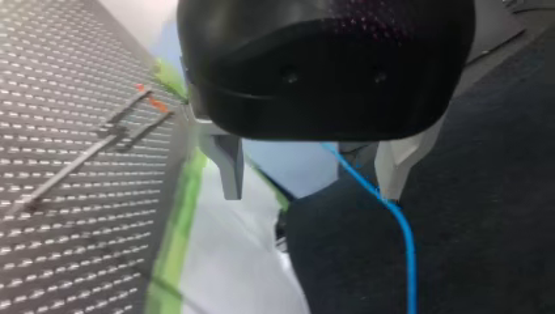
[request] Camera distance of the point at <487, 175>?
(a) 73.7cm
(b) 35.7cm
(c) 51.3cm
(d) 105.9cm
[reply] (a) 73.7cm
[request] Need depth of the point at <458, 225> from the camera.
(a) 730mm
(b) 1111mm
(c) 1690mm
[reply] (a) 730mm
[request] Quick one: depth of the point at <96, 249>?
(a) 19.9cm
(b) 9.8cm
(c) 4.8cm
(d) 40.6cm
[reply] (d) 40.6cm
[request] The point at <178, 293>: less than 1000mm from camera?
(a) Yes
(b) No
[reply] (a) Yes
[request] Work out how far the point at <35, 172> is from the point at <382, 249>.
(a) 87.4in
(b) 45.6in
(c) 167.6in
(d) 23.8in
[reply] (d) 23.8in
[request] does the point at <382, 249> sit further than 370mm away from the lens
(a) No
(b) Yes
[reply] (b) Yes
